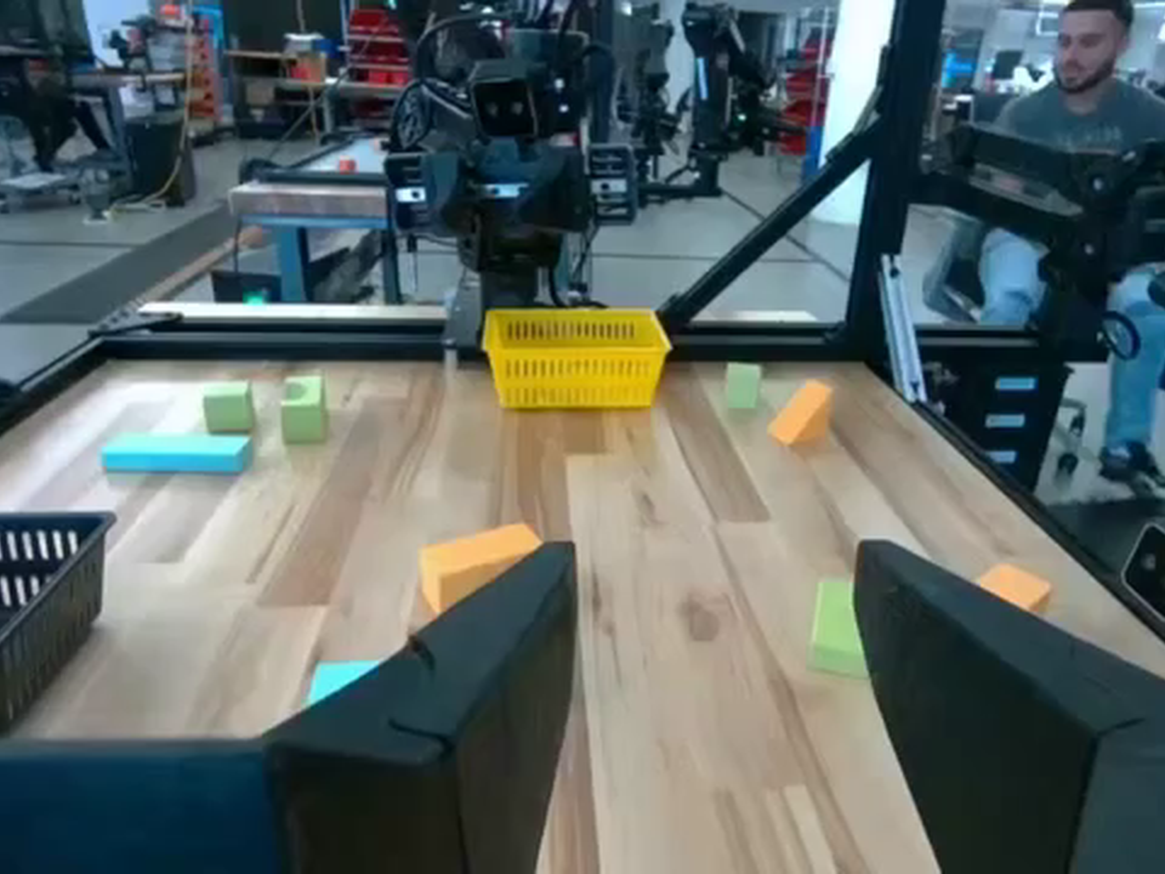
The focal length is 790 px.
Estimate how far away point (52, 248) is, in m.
4.129
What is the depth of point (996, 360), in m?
0.839
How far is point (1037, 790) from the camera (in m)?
0.066
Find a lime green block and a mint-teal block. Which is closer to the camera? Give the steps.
Lime green block: pixel (836, 656), depth ≈ 39.0 cm
Mint-teal block: pixel (141, 452), depth ≈ 53.4 cm
Comparison: 39.0 < 53.4
Closer to the camera: lime green block
